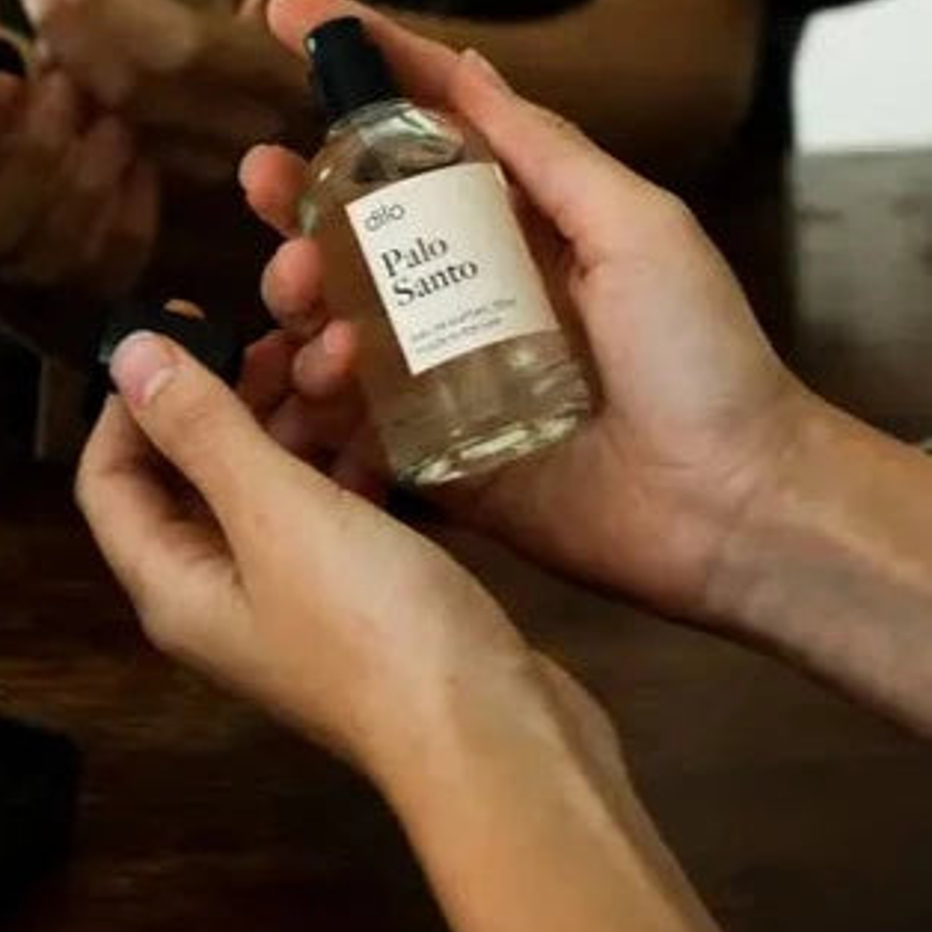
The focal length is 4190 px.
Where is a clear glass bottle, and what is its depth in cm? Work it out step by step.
Location: (434, 280)
Opposite edges: (333, 25), (506, 458)
Size in pixels = √((506 - 333)² + (458 - 25)²) = 466 px
True size ≈ 10.0 cm
Distance = focal length · true size / size in pixels = 4190 · 10.0 / 466 = 89.9 cm
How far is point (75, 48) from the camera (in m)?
1.003
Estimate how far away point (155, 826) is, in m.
0.929
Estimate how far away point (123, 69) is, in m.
1.006
